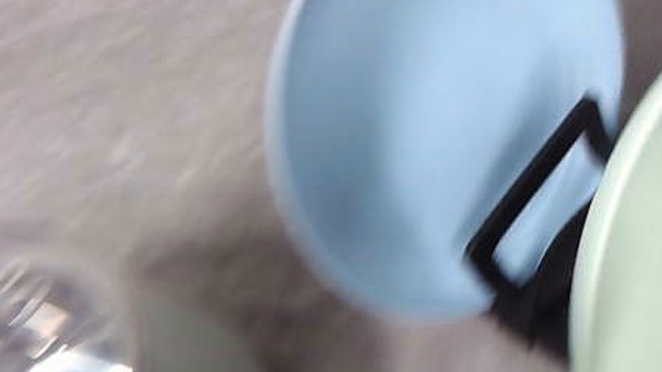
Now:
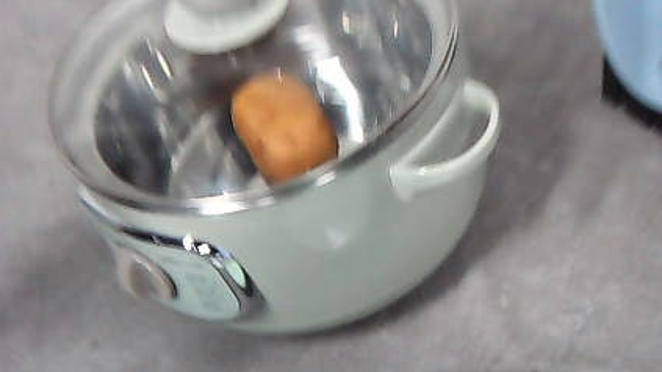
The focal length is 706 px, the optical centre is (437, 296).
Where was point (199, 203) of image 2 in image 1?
out of view
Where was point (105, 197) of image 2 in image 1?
out of view
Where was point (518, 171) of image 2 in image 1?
out of view
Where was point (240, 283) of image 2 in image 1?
out of view
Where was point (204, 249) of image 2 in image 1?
out of view
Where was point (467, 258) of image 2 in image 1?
out of view
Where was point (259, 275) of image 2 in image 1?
out of view
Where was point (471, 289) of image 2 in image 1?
out of view
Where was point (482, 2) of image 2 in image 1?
[258, 164]
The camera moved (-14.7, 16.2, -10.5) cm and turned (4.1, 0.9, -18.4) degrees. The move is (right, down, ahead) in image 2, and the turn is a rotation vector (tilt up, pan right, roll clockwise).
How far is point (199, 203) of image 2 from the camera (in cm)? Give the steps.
In image 1: out of view, so can't triangulate
Estimated depth ≈ 35.4 cm
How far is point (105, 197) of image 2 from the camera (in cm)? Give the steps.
In image 1: out of view, so can't triangulate
Estimated depth ≈ 37.3 cm
